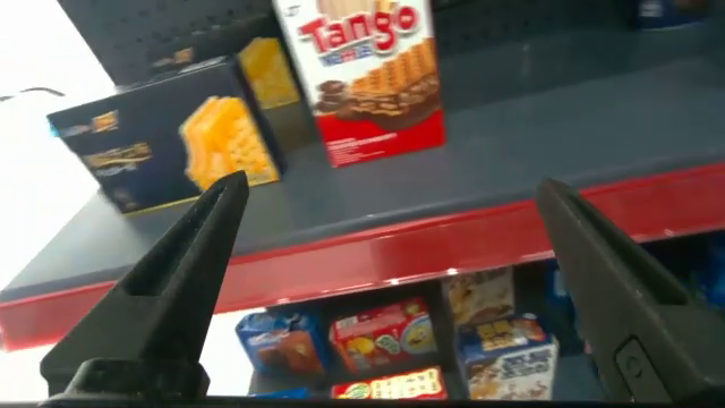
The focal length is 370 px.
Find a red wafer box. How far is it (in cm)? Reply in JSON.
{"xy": [368, 74], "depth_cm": 26.6}
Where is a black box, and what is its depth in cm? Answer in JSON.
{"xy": [170, 135], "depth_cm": 29.7}
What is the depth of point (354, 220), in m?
0.259
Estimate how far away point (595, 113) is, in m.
0.294
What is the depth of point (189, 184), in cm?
32.9
